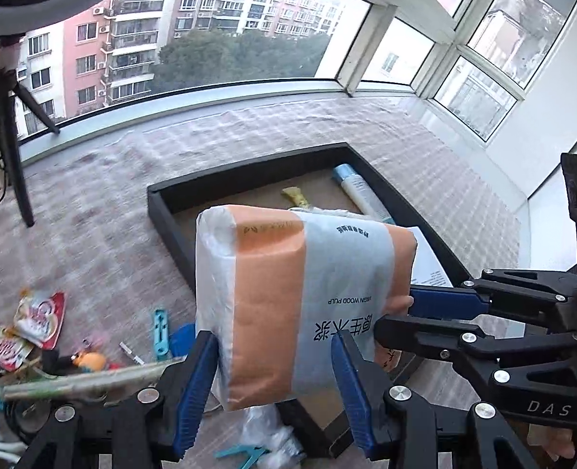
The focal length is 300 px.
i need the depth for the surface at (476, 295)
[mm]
140 millimeters
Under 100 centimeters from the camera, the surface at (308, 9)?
yep
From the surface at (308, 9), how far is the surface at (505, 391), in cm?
73.0 centimeters
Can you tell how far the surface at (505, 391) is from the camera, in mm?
73 millimeters
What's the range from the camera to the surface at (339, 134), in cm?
61.2 centimeters
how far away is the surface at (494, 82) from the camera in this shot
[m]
1.020 meters
